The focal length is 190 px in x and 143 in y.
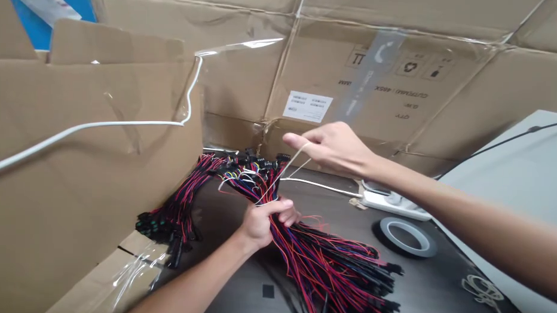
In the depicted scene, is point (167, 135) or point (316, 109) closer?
point (167, 135)

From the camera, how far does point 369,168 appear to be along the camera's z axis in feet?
0.746

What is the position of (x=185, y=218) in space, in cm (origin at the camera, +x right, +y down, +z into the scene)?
(-18.7, 16.7, 35.1)

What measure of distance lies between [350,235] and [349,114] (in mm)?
370

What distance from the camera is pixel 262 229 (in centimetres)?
26.2

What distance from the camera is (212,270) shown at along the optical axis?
0.736ft

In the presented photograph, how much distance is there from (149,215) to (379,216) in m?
0.529

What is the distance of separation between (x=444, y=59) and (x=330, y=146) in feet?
1.211

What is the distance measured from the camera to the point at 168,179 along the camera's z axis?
365 mm

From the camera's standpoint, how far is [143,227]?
28.9 cm

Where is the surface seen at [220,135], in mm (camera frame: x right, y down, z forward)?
(-186, -90, 580)

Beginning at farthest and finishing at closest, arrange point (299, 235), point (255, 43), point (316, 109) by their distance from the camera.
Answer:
point (316, 109)
point (255, 43)
point (299, 235)

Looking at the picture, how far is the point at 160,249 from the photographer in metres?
0.293

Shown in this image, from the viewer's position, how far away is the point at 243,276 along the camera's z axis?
283 millimetres

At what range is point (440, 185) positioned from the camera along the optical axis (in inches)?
8.76

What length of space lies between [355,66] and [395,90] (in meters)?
0.110

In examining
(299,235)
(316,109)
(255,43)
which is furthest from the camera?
(316,109)

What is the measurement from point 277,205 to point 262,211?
0.080 feet

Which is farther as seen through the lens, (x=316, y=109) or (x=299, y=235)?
(x=316, y=109)

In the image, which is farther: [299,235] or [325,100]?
[325,100]

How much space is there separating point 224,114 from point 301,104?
214 millimetres

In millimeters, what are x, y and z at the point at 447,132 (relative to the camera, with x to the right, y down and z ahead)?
(387, -73, 491)

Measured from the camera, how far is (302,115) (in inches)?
19.45
